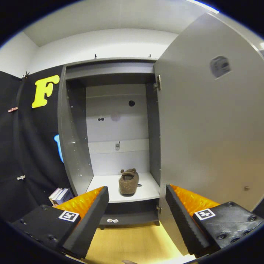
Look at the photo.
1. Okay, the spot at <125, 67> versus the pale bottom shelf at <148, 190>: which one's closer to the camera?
the spot at <125, 67>
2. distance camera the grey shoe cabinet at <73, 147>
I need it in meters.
0.431 meters
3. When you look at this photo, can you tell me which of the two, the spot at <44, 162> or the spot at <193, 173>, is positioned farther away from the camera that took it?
the spot at <44, 162>
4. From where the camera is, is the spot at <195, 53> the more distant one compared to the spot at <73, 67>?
no
